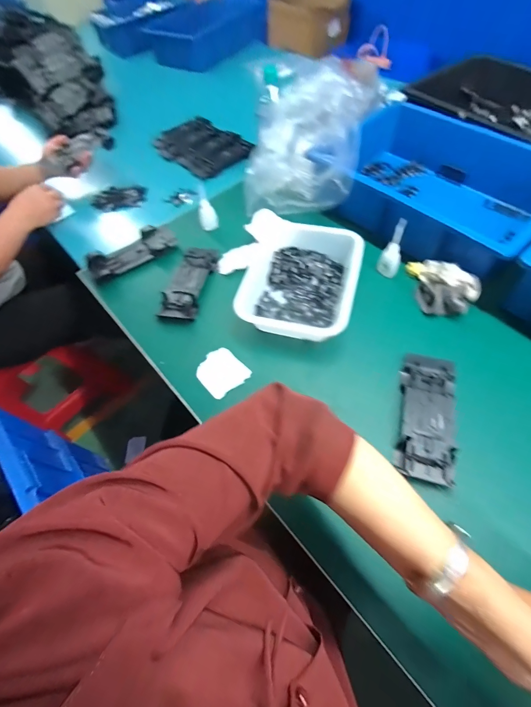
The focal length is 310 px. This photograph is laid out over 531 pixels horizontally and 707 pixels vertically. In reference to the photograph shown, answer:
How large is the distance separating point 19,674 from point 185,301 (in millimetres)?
520

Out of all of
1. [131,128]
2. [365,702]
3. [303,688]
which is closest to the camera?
[303,688]

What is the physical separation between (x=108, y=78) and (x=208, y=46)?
444mm

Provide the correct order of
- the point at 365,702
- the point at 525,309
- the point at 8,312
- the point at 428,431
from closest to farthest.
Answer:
the point at 428,431
the point at 525,309
the point at 8,312
the point at 365,702

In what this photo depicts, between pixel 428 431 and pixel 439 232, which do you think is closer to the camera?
pixel 428 431

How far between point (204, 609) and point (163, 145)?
109.3 centimetres

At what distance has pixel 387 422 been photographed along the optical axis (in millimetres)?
461

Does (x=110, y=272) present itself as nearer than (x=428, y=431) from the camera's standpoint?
No

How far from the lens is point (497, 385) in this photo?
55.3 centimetres

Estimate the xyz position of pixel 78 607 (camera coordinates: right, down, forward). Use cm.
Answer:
(-8.5, 11.6, 14.2)

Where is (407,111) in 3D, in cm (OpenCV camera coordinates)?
(33.1, -56.6, 73.5)

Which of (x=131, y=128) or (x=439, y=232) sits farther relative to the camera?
(x=131, y=128)

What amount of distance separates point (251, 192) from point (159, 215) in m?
0.255

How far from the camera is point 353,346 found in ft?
1.795

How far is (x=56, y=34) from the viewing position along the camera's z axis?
1.018 metres

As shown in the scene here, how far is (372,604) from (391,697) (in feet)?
2.933

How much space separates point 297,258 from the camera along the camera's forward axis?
62.9cm

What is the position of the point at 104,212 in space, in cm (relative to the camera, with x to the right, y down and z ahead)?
(-42.0, -36.9, 82.5)

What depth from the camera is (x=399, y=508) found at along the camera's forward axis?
0.255 metres

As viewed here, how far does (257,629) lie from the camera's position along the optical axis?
0.757 ft

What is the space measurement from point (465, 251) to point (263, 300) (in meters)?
0.356

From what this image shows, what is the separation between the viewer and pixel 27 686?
0.125m

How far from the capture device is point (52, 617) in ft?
0.446
